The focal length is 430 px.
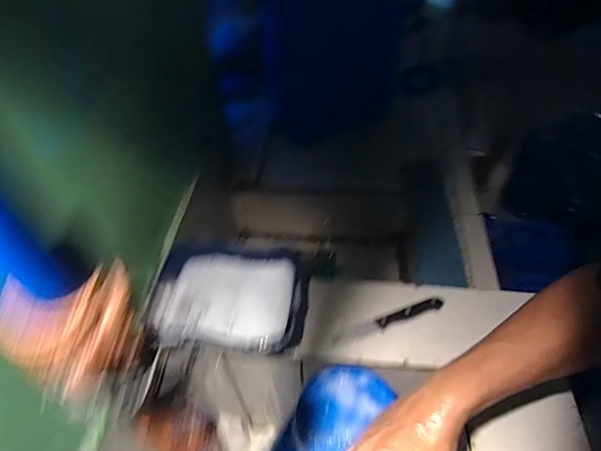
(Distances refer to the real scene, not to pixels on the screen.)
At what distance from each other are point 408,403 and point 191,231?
394 millimetres

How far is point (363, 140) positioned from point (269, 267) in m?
0.599

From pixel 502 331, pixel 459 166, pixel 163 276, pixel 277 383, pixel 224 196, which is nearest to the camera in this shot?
pixel 502 331

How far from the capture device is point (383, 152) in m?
1.138

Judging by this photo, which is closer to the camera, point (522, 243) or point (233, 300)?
point (233, 300)

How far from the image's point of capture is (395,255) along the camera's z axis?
1157mm

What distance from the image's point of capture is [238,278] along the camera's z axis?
25.37 inches

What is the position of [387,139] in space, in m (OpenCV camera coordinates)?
(0.225, -0.223, 1.119)

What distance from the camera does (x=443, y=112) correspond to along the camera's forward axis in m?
1.700

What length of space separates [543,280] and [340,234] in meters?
0.598

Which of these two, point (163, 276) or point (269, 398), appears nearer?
point (163, 276)

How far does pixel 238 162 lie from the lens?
44.02 inches

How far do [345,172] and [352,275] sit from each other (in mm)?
287

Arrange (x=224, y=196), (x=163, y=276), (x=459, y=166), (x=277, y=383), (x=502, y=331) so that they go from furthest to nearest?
(x=224, y=196)
(x=459, y=166)
(x=277, y=383)
(x=163, y=276)
(x=502, y=331)

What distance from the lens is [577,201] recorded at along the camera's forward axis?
57.45 inches

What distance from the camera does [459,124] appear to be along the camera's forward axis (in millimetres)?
1733

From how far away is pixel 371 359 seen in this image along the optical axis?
1.997ft

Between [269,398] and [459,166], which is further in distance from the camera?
[459,166]

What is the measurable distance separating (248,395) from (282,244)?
1.388ft

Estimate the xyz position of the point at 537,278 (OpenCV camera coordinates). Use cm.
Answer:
(67.0, 15.0, 122.0)

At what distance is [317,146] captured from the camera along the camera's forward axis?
114.0 centimetres

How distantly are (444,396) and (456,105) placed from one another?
1481 mm

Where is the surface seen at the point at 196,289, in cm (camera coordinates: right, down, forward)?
(-15.2, 9.5, 63.5)
